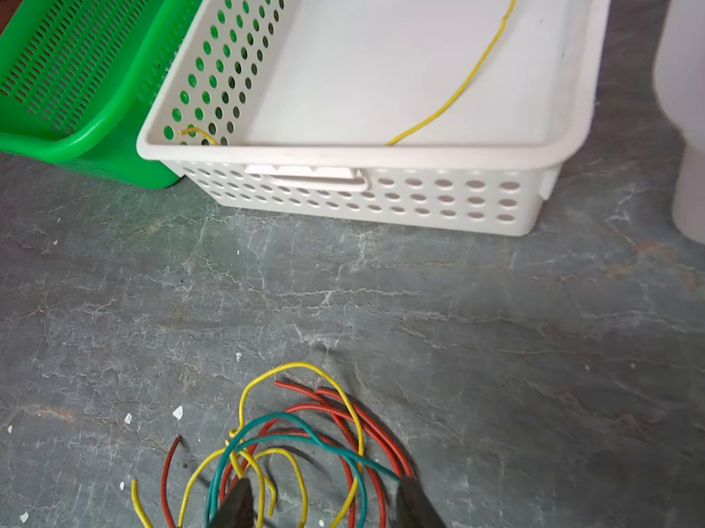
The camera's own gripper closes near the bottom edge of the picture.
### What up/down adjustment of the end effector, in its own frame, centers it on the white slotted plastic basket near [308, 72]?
Go 4.5 inches up.

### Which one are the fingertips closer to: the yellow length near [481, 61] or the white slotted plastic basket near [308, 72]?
My pick is the yellow length.

